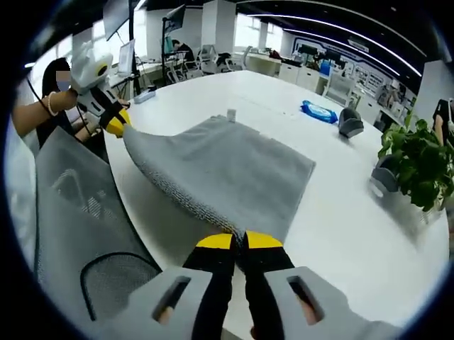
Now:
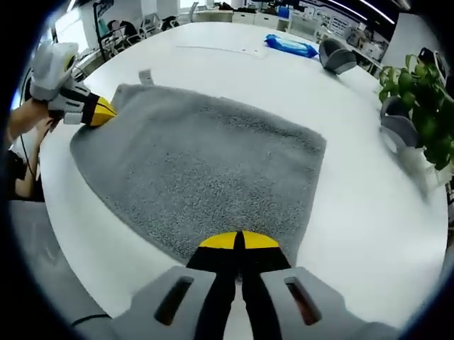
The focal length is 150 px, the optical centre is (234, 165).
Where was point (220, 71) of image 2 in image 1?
[267, 127]
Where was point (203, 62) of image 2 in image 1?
[257, 117]
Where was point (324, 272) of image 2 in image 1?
[305, 244]
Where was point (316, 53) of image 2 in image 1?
[337, 119]
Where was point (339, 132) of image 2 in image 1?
[331, 176]
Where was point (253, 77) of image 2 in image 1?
[286, 136]
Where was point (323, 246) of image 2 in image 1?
[306, 228]
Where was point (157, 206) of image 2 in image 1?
[228, 184]
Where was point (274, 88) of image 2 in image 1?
[297, 145]
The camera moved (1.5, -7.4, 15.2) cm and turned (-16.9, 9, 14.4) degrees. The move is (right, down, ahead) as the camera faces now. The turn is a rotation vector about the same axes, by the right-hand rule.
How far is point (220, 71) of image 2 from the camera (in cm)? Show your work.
Match in image 1: (267, 127)
Lens distortion: too large to triangulate
Depth by eye ≈ 25.0 cm
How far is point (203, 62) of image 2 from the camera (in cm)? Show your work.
Match in image 1: (257, 117)
Lens distortion: too large to triangulate
Depth by eye ≈ 27.2 cm
